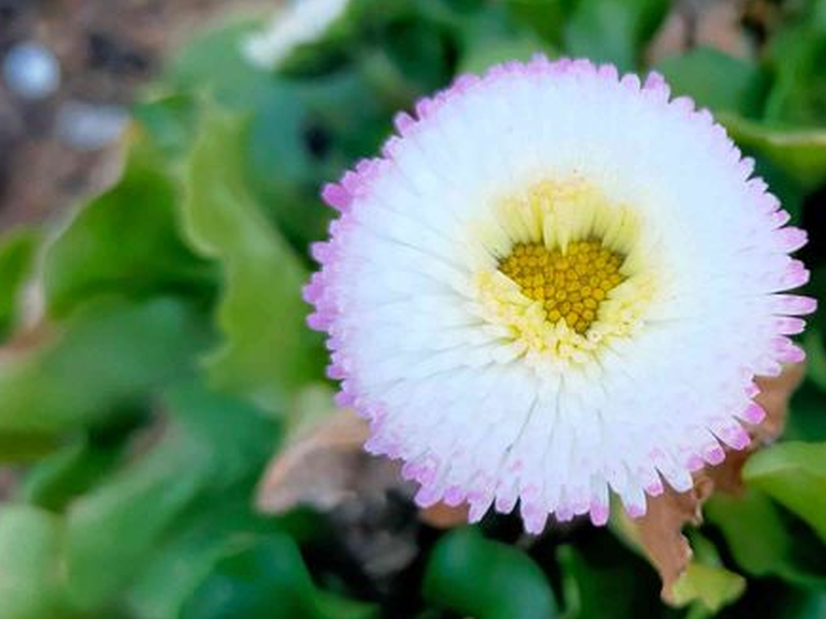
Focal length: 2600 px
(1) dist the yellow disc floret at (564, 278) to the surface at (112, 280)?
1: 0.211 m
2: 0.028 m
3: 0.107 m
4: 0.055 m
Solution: 3
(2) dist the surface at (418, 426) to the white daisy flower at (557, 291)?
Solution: 0.017 m
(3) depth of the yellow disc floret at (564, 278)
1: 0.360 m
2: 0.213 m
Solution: 2
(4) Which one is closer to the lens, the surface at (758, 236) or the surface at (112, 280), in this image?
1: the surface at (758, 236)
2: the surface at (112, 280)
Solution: 1
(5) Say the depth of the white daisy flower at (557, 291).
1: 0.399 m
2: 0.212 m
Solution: 2
